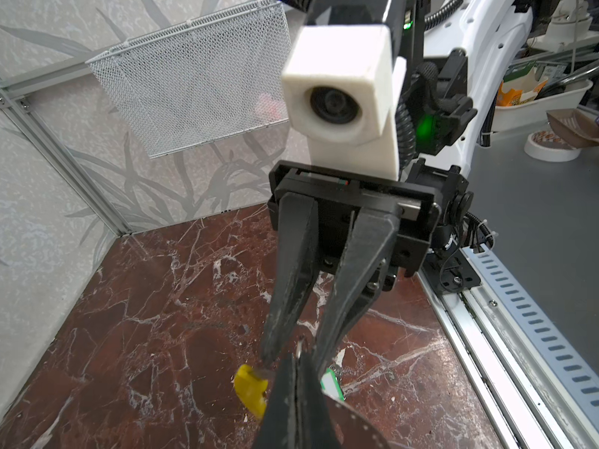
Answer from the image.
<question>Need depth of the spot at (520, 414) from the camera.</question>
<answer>28.3 centimeters</answer>
